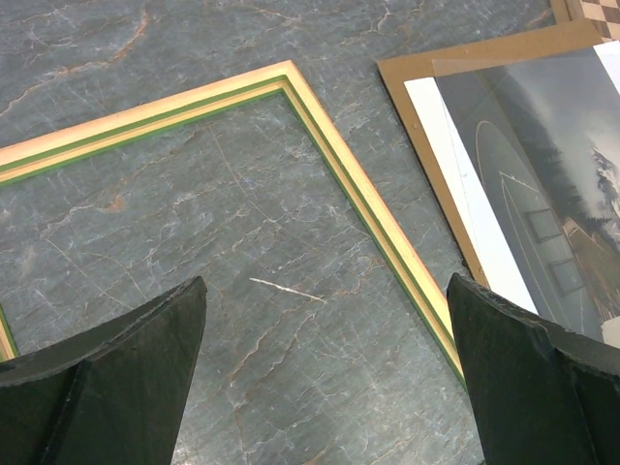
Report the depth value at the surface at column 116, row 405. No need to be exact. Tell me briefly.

It's about 0.09 metres away.

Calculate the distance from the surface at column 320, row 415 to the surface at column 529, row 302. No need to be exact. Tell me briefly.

Straight line: 0.22 metres.

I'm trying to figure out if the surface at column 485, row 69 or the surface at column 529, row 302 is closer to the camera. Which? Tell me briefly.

The closer one is the surface at column 529, row 302.

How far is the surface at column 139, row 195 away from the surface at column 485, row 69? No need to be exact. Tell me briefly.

It comes to 0.40 metres.

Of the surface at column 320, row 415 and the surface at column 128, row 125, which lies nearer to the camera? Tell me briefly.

The surface at column 320, row 415 is closer to the camera.

